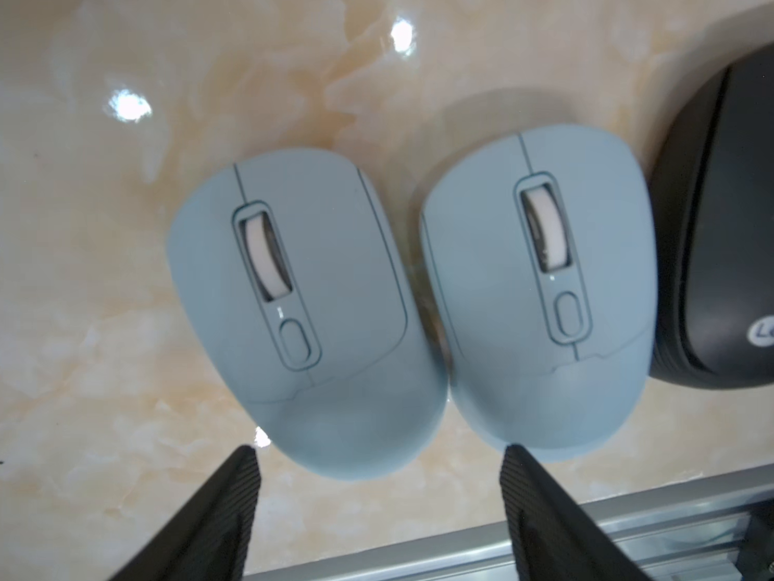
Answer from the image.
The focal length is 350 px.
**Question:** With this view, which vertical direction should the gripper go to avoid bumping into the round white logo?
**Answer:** down

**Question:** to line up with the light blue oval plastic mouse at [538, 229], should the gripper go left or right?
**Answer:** right

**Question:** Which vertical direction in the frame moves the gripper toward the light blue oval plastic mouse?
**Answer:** up

